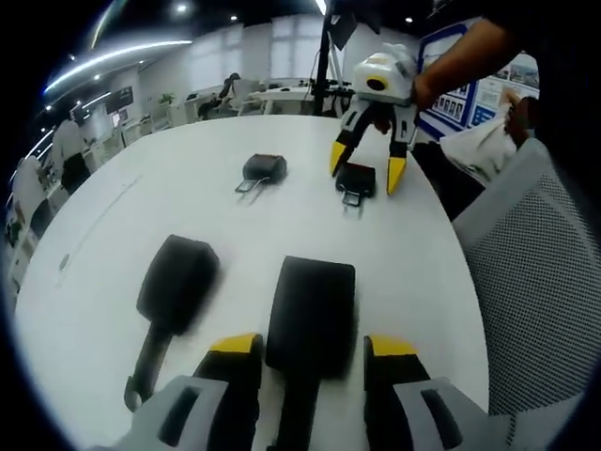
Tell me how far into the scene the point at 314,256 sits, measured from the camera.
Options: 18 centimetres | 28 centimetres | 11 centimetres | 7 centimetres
18 centimetres

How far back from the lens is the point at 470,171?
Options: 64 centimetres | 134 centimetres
64 centimetres

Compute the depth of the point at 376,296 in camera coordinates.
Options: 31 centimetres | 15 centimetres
15 centimetres

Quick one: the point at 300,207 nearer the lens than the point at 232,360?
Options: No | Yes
No

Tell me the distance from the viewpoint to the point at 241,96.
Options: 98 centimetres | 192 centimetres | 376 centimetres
192 centimetres

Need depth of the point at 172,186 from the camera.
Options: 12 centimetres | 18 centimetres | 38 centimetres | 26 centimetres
26 centimetres

